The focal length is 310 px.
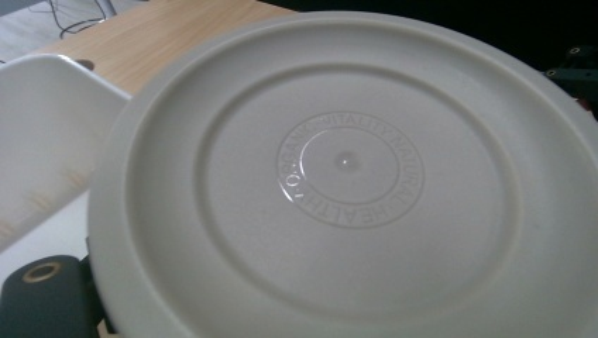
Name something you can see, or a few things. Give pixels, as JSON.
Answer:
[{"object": "round off-white plastic lid", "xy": [346, 185]}]

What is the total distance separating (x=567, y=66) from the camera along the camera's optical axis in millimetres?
225

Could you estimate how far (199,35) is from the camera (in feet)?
1.247

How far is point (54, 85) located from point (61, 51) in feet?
0.806

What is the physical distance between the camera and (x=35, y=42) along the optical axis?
5.390 feet

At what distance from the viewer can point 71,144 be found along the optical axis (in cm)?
21.3

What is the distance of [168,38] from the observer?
37.9 centimetres

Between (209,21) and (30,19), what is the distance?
2.177 metres

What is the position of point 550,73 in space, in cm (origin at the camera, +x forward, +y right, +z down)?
(22.3, 18.5, -7.0)

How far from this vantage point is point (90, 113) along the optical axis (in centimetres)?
19.9

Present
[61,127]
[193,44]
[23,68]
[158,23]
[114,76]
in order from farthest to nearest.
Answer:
[158,23]
[193,44]
[114,76]
[61,127]
[23,68]

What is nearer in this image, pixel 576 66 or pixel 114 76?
pixel 576 66

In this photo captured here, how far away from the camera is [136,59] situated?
35.1cm

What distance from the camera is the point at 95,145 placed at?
0.732 feet

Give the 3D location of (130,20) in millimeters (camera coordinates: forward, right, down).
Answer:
(413, -229, -203)

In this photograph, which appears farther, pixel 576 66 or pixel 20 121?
pixel 576 66

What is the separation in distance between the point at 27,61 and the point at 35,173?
73 mm

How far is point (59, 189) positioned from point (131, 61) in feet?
0.633
